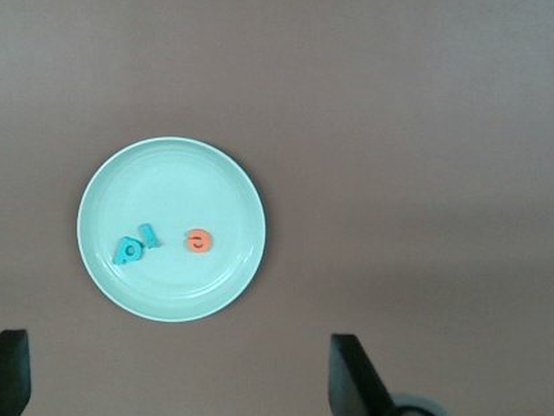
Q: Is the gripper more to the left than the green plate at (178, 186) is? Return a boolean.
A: false
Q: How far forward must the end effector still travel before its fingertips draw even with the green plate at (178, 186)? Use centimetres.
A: Moving straight along its axis, the tool tip reaches the level of the green plate at (178, 186) after 39.2 centimetres.
